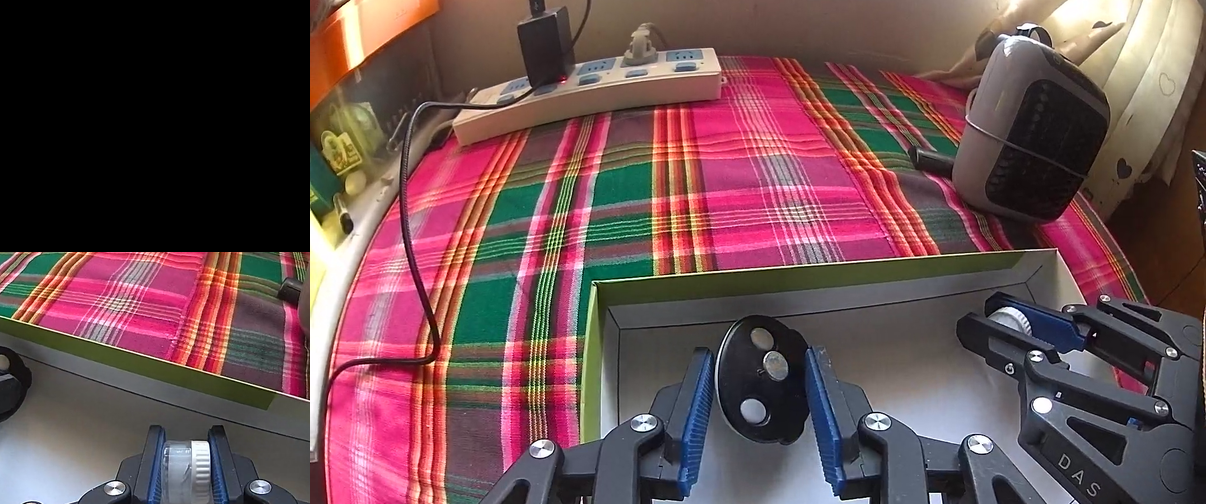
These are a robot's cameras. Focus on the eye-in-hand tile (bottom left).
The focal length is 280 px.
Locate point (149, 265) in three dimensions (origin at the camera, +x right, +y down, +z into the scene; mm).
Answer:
(-6, -91, 215)

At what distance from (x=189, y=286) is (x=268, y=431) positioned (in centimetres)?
12.1

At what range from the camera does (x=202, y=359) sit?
6.31 inches

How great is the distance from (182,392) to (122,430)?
35 millimetres

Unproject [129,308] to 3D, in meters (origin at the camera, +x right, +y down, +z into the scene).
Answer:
(-0.018, -0.047, 0.188)

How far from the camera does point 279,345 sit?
0.533 feet

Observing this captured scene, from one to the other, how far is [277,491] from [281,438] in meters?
0.060

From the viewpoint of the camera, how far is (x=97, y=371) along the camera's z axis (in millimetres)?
142

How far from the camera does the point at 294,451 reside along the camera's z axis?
122 millimetres

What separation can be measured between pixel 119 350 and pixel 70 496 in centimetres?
7.2

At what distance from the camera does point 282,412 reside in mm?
112

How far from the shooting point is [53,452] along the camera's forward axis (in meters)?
0.133

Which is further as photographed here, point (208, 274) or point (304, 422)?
point (208, 274)

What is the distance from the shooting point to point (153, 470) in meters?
0.088

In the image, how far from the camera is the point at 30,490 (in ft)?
0.402

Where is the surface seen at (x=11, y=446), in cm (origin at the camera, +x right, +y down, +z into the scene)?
(-7.9, 3.7, 13.5)

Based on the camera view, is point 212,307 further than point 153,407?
Yes

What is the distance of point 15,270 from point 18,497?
0.677ft

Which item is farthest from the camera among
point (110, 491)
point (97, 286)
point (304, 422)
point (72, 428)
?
point (97, 286)

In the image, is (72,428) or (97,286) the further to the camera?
(97,286)

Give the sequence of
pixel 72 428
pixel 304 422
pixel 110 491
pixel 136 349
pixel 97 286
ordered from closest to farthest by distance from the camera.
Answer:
pixel 110 491
pixel 304 422
pixel 72 428
pixel 136 349
pixel 97 286

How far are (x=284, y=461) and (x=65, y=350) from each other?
12.2cm

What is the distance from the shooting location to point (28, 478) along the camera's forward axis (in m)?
0.126
